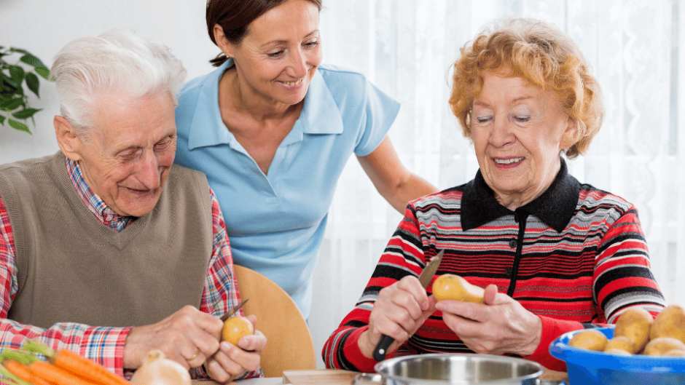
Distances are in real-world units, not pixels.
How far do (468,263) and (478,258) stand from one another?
2cm

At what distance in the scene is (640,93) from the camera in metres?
2.62

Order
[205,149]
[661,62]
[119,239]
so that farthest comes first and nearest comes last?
[661,62] → [205,149] → [119,239]

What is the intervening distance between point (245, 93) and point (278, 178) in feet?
0.86

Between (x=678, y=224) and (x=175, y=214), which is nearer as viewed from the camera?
(x=175, y=214)

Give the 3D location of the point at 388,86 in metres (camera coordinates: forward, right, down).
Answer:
(2.73, 0.20, -0.47)

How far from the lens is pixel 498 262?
1367mm

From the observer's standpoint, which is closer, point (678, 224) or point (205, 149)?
point (205, 149)

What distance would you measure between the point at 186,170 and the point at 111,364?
61 cm

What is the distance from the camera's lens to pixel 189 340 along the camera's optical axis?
1.13m

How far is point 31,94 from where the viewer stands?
2.63 meters

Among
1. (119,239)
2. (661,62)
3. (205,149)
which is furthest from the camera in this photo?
(661,62)

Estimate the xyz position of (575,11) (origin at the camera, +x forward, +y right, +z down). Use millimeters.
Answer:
(2604, 984, -767)

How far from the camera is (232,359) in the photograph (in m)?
1.17

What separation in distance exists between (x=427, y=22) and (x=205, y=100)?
1.26 m

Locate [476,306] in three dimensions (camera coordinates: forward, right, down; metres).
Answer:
(1.04, 0.23, 0.19)

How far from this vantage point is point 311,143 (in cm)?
184

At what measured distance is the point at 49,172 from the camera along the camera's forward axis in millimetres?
1415

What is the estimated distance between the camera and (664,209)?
2650 mm

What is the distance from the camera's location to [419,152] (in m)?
2.74

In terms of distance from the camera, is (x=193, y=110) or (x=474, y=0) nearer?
(x=193, y=110)

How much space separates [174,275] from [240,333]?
372 millimetres

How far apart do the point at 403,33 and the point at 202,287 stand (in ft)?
5.31
